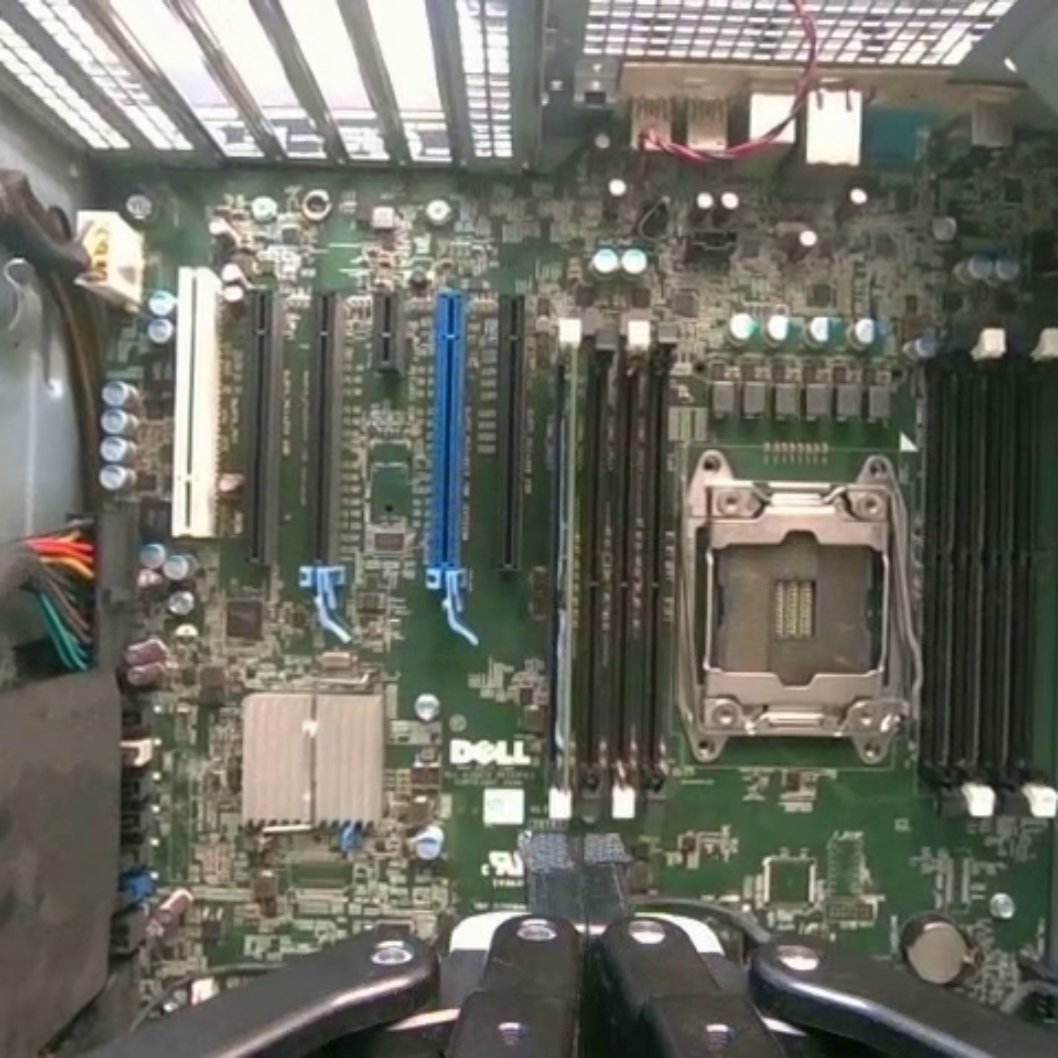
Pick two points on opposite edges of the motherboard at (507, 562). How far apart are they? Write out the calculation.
True span ≈ 30.5 cm
Edges: (142, 562), (1052, 562)
Span in pixels = 1052 − 142 = 910 px
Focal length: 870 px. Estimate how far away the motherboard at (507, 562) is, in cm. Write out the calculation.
Depth = focal length × true span / span in pixels = 870 × 30.5 / 910 = 29.2 cm
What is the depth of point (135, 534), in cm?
28.6
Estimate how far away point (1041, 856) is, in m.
0.295
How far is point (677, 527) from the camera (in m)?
0.291
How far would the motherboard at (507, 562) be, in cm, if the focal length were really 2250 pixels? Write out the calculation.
Depth = focal length × true span / span in pixels = 2250 × 30.5 / 910 = 75.4 cm
